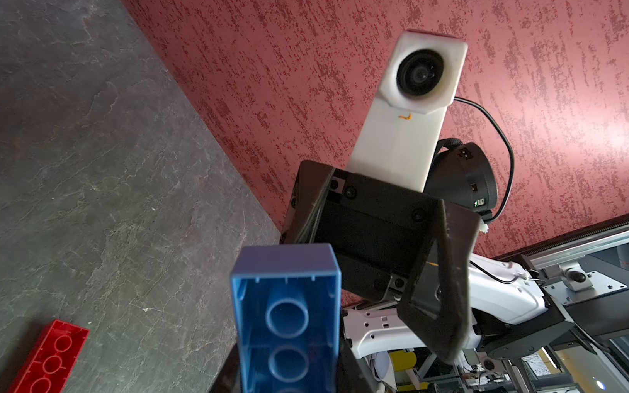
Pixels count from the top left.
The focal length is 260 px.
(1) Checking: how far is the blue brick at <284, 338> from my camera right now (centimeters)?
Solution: Close to 8.1 centimeters.
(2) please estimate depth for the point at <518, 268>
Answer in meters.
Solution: 0.386 meters from the camera.
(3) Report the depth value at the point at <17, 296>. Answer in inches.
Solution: 8.2 inches, roughly.
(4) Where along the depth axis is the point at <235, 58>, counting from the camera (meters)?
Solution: It's 0.587 meters away.
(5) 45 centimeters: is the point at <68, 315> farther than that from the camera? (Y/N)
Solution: N
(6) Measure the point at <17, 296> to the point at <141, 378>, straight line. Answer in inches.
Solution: I'd say 5.7 inches.
